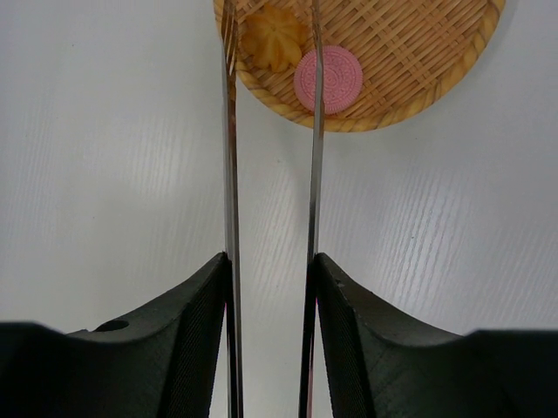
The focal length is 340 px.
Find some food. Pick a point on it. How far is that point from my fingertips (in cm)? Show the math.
Where the fingertips would meet: pixel (270, 258), depth ≈ 14.9 cm
Food: pixel (274, 37), depth ≈ 21.6 cm
Forward = object depth - fingertip depth = 21.6 - 14.9 = 6.7 cm
Right of the fingertips ≈ 0.1 cm
Down from the fingertips ≈ -13.1 cm
Total distance = √(forward² + right² + down²) = √(6.7² + 0.1² + (-13.1)²) = 14.7 cm
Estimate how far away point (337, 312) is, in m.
0.089
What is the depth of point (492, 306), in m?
0.244
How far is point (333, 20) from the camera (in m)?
0.225
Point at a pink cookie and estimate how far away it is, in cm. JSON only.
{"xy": [342, 67], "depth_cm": 21.7}
